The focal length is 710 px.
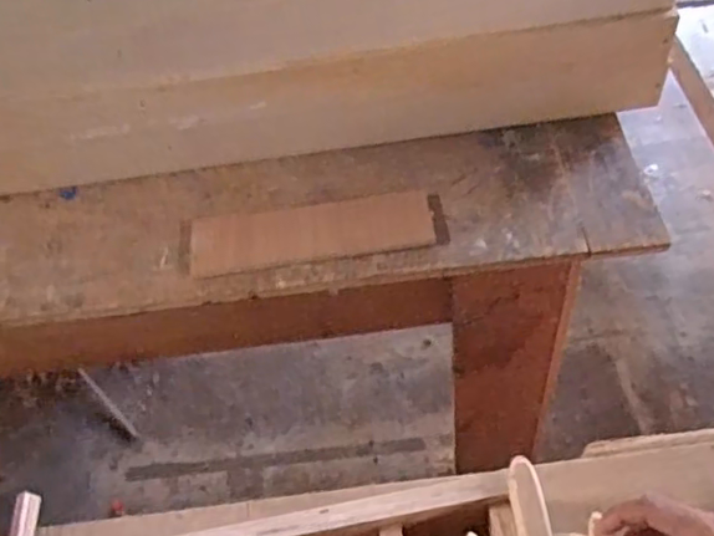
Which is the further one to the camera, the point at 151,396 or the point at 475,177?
the point at 151,396

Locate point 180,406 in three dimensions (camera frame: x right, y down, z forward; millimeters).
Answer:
(-359, 282, 1458)

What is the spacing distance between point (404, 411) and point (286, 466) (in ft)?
0.85

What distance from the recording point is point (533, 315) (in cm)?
94.1

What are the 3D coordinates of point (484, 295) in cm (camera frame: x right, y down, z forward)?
(16.6, 3.6, 92.6)

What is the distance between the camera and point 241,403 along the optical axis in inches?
57.70

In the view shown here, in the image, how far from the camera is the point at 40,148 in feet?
2.81

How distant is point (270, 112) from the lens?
85.5cm

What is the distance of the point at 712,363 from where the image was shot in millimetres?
1440

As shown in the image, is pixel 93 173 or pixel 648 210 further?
pixel 93 173

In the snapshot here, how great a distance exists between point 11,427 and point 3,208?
660mm

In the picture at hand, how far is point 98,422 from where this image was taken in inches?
55.54

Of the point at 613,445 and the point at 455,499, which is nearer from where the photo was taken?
the point at 455,499

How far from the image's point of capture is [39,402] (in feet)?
4.60

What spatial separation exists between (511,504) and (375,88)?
520 millimetres

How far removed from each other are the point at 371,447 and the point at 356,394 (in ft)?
0.38

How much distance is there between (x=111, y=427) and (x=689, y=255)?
4.266ft

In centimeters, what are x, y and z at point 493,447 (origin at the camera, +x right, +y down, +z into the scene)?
(22.7, 29.8, 117.8)

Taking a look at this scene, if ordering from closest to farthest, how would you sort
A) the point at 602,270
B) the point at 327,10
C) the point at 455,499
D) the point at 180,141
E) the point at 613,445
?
the point at 455,499 → the point at 613,445 → the point at 327,10 → the point at 180,141 → the point at 602,270

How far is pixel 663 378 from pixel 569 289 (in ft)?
2.17

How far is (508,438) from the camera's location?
1.18 metres

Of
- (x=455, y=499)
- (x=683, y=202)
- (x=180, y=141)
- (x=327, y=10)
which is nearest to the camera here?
(x=455, y=499)

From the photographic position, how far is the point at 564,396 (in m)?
1.46
